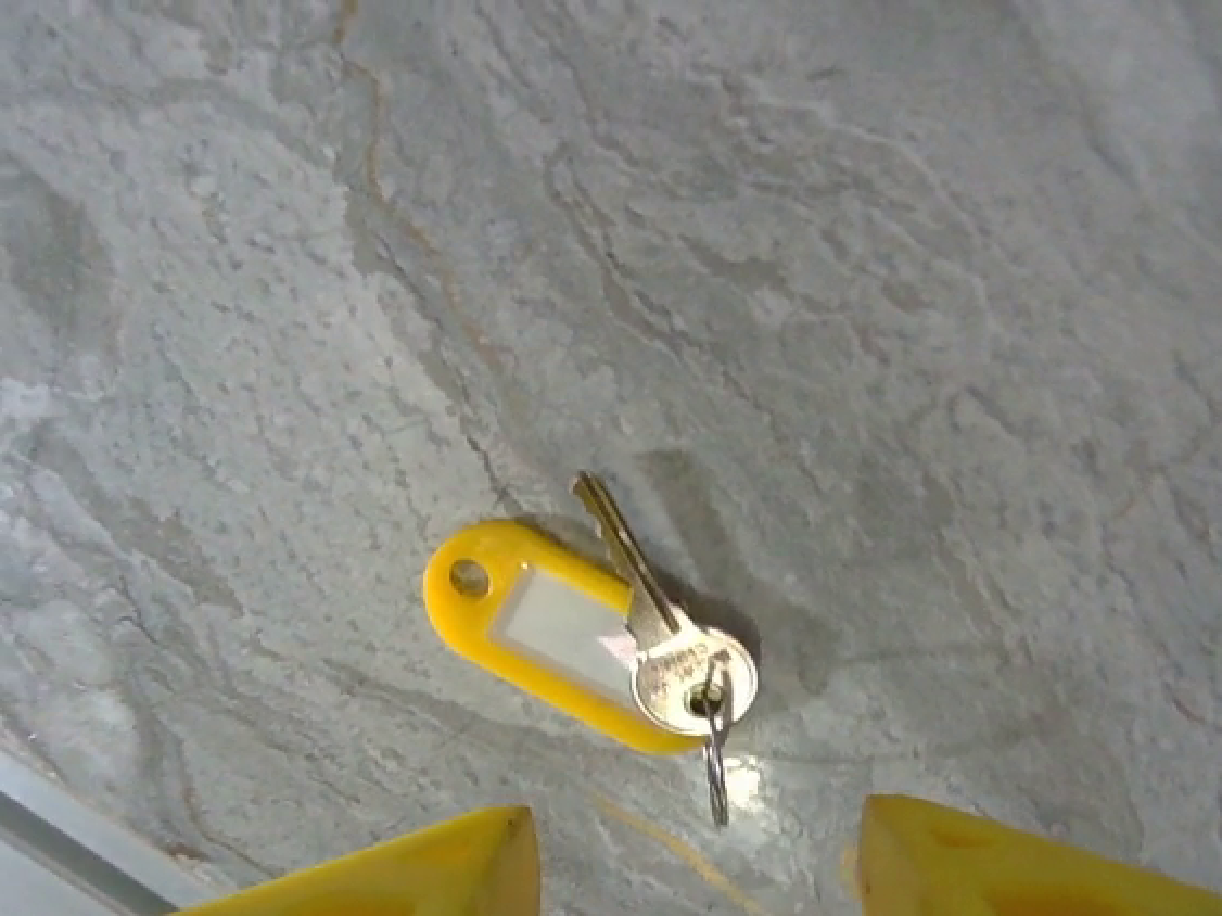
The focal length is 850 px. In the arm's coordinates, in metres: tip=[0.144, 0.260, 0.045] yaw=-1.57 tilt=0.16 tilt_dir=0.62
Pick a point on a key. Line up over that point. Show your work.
Key: pixel (671, 630)
Spot straight below the gripper: (717, 705)
Error right in the picture ≈ -0.007 m
Error up in the picture ≈ 0.011 m
Picture right, in the arm's axes = (cos(yaw), sin(yaw)) = (cos(-1.57), sin(-1.57)) = (0.001, -1.000)
Picture up, in the arm's axes = (-sin(yaw), cos(yaw)) = (1.000, 0.001)
Move = error right × picture right + error up × picture up = -0.007 × (0.001, -1.000) + 0.011 × (1.000, 0.001) = (0.011, 0.007) m
Goal = tip + move = (0.144, 0.260) + (0.011, 0.007) = (0.155, 0.267) m
Distance to move = √(0.011² + 0.007²) = 0.013 m
Already lined up (within 0.02 m)? 0.013 < 0.02, so yes
